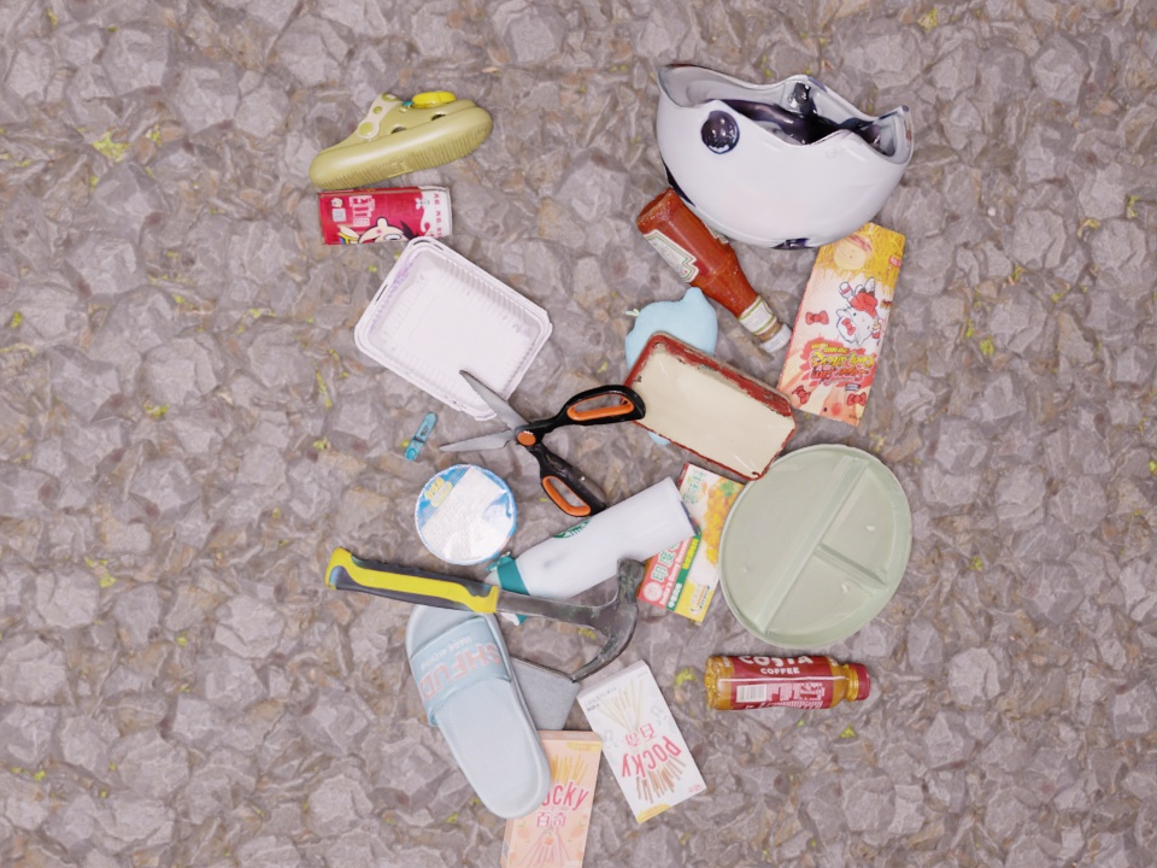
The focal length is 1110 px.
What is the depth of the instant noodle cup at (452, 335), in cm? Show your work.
Edges: (381, 284), (523, 377)
True size ≈ 17.1 cm
Apparent size = sqrt((523 - 381)^2 + (377 - 284)^2) = 170 px
Distance from the camera = focal length * true size / apparent size = 1110 * 17.1 / 170 = 111.7 cm
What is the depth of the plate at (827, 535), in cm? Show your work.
Edges: (816, 444), (816, 649)
True size ≈ 22.1 cm
Apparent size = 649 - 444 = 205 px
Distance from the camera = focal length * true size / apparent size = 1110 * 22.1 / 205 = 119.7 cm
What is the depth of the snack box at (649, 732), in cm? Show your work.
Edges: (611, 675), (673, 805)
True size ≈ 15.7 cm
Apparent size = sqrt((673 - 611)^2 + (805 - 675)^2) = 144 px
Distance from the camera = focal length * true size / apparent size = 1110 * 15.7 / 144 = 121.0 cm
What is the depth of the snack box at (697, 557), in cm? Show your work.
Edges: (721, 475), (670, 611)
True size ≈ 15.7 cm
Apparent size = sqrt((721 - 670)^2 + (611 - 475)^2) = 145 px
Distance from the camera = focal length * true size / apparent size = 1110 * 15.7 / 145 = 120.2 cm
